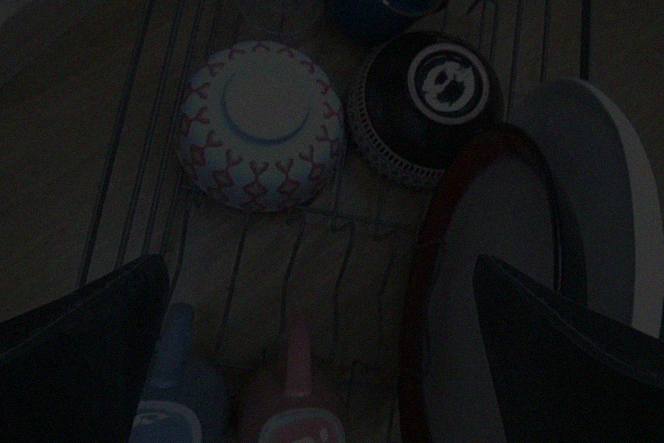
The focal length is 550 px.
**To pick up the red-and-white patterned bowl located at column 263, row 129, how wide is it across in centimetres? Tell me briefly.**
I'd put it at 10.4 cm.

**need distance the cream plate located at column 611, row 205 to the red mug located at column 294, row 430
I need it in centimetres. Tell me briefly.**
Just about 17.5 cm.

